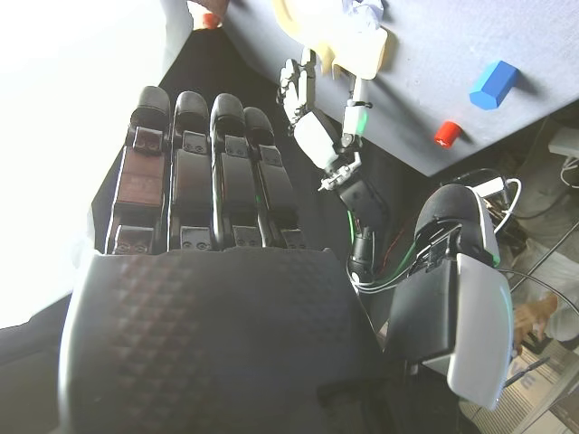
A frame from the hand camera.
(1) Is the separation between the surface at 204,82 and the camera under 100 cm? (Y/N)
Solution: Y
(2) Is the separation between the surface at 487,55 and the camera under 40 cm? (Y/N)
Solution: Y
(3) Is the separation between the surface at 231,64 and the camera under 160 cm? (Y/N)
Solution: Y
